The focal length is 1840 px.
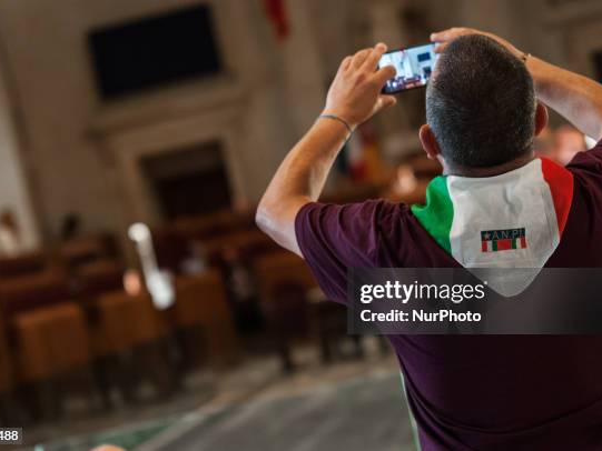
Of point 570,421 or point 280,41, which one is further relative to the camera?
point 280,41

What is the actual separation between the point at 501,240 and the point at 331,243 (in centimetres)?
19

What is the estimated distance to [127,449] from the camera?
322 cm

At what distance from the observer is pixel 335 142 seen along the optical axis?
1881mm

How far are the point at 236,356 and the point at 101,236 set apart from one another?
11554 millimetres

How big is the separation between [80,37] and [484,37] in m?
22.6

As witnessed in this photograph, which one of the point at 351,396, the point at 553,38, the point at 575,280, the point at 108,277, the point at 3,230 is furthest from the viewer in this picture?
the point at 3,230

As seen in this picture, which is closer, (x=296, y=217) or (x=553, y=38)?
(x=296, y=217)

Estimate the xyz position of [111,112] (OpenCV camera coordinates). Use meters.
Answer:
(-2.44, -1.46, 23.79)

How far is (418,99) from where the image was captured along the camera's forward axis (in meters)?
14.3

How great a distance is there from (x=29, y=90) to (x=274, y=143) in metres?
3.24

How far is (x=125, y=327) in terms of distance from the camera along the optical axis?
34.1ft

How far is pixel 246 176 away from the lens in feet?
78.2

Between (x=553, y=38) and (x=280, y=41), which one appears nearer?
(x=553, y=38)

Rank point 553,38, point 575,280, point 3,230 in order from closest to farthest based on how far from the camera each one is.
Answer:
point 575,280
point 553,38
point 3,230

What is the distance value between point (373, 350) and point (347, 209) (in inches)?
320

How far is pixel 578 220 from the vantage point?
62.8 inches

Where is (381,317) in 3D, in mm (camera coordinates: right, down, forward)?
(74, 85, 1710)

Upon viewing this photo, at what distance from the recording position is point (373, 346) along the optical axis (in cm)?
1007

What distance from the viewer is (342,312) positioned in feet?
32.3

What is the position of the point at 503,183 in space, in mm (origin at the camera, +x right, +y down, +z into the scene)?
(176, -36, 1600)

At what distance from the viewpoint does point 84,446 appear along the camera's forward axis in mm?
3212

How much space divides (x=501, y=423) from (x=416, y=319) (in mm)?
121
